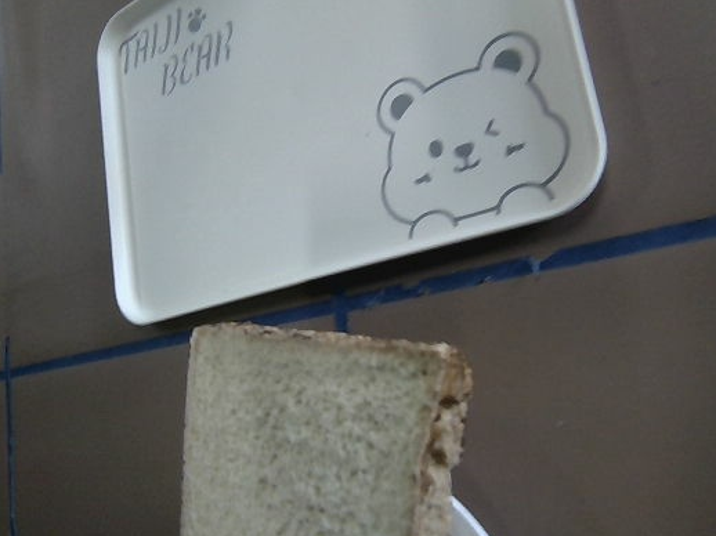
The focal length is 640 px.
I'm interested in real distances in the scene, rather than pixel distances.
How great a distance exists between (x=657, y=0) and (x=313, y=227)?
8.89 inches

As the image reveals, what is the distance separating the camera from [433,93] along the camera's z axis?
1.234 ft

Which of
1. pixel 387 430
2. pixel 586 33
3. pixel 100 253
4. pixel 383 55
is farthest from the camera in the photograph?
pixel 100 253

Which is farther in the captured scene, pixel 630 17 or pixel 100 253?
pixel 100 253

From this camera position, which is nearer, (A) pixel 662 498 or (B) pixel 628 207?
(A) pixel 662 498

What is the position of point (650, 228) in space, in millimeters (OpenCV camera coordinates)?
(136, -18, 299)

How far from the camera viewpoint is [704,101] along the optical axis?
0.963 feet

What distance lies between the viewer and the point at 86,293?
54.1 cm

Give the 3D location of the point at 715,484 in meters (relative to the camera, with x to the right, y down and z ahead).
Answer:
(0.154, 0.093, 0.274)

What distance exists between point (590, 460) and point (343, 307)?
16.4cm

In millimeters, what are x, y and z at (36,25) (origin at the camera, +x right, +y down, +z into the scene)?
(-314, -237, 628)

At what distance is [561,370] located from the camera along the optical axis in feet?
1.037

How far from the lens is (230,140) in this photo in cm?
46.7

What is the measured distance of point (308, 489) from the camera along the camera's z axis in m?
0.150

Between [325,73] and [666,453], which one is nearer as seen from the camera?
[666,453]

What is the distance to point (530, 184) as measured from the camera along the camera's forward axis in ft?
1.096

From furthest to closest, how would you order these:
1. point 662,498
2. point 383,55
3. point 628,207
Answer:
point 383,55 > point 628,207 > point 662,498

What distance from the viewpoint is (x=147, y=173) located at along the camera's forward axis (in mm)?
518

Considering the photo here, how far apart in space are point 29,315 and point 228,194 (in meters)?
0.263

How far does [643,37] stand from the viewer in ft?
1.019

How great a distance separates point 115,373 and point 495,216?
337 mm

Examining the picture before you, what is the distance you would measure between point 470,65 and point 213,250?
22.1cm

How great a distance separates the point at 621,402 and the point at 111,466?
0.392 metres
